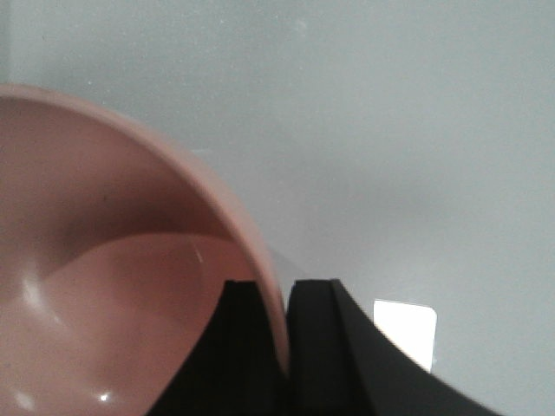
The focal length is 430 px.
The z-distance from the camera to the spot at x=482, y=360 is seven inches.
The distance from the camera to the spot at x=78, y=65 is eight inches.
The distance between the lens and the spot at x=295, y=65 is seven inches.
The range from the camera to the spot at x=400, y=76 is seven inches.
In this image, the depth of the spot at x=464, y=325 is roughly seven inches.
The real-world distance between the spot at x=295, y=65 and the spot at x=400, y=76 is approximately two inches.
